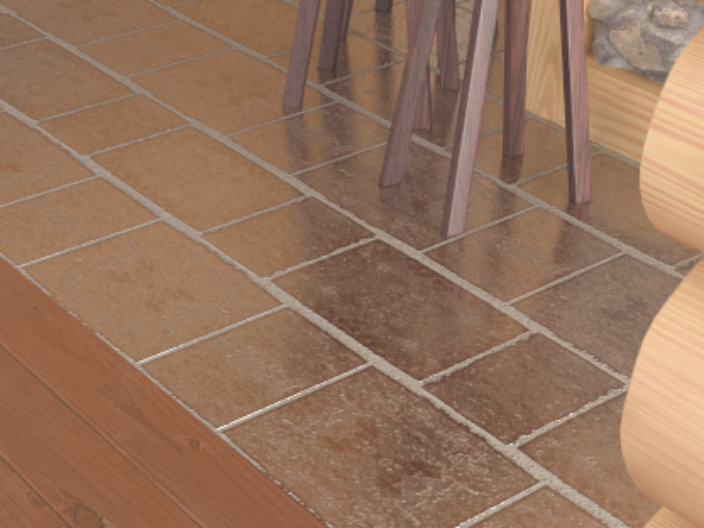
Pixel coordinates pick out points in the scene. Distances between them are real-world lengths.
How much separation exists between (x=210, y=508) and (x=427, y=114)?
69.9 inches

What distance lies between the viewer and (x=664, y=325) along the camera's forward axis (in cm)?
192

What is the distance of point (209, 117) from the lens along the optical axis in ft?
14.2

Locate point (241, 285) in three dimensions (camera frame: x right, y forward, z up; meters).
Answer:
(-0.26, 3.52, -0.05)

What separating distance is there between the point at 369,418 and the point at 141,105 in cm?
166

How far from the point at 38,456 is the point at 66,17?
239 centimetres

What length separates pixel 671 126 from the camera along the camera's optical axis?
1816 millimetres

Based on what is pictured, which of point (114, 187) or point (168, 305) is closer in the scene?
point (168, 305)

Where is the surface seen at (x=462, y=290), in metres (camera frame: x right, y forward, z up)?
(0.26, 3.53, -0.06)

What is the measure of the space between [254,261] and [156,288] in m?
0.26

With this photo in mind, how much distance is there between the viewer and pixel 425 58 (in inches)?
150

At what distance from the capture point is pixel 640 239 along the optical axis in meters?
3.78

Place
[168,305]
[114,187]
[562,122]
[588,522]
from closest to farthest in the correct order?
1. [588,522]
2. [168,305]
3. [114,187]
4. [562,122]

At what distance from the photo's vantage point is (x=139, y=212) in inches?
150

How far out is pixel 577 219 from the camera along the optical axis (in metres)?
3.86

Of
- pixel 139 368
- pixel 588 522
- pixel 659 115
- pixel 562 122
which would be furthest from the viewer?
pixel 562 122

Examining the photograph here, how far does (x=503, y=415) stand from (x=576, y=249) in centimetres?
75

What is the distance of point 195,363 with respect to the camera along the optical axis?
3233 mm

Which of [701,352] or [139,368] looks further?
[139,368]

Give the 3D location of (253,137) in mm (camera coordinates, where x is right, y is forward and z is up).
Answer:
(-279, 4218, 353)

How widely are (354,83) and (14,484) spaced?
6.82ft

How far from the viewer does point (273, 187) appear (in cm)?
396

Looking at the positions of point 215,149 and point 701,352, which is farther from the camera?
point 215,149
